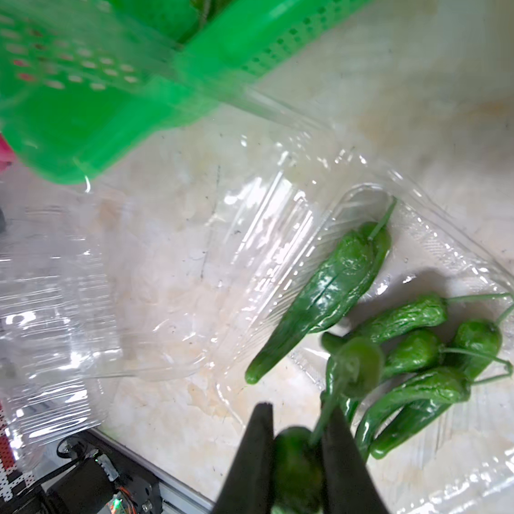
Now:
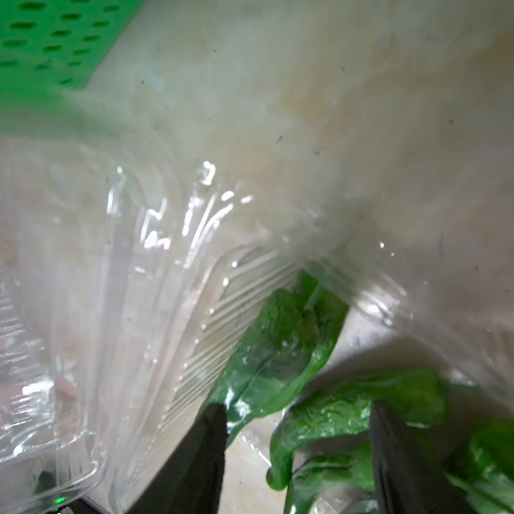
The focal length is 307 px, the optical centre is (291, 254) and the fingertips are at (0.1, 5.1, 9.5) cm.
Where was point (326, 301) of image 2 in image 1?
[380, 236]
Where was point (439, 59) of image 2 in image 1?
[449, 112]
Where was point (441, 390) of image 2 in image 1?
[443, 302]
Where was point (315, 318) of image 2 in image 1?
[372, 246]
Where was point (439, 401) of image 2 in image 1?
[441, 309]
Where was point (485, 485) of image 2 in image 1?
[466, 352]
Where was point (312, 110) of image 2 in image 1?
[374, 132]
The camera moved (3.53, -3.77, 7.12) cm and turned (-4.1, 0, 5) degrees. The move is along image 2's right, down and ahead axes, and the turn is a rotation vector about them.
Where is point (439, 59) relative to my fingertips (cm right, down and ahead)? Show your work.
In image 1: (449, 112)
Lens distortion: small, but non-square pixels can throw off triangulation
Depth by eye ≈ 8.4 cm
Right of the camera ≈ 4.0 cm
Down from the camera ≈ -5.0 cm
Offset = (right, down, depth) - fingertips = (4.0, -5.0, 8.4) - (0.1, 5.1, 9.5) = (3.9, -10.1, -1.1) cm
Between the fingers? no
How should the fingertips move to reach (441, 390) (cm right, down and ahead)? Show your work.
In image 1: (443, 302)
Lens distortion: small
Without the rotation = (443, 302) rotated by (4.1, 0, -5) degrees = (445, 266)
Disparity in y = 266 - 390 = -124 px
Pixels from centre = 266 - 254 = 12 px
Depth = (focal length · move down - pixels from centre · move ahead) / disparity = (307 · (-3.77) - 12 · 7.12) / (-124) = (-1157.39 - 85.44) / (-124) = -1242.83 / (-124) = 10.0 cm
Right of the camera ≈ 4.9 cm
Down from the camera ≈ 4.2 cm
Offset = (right, down, depth) - fingertips = (4.9, 4.2, 10.0) - (0.1, 5.1, 9.5) = (4.8, -0.9, 0.5) cm
Between the fingers? maybe
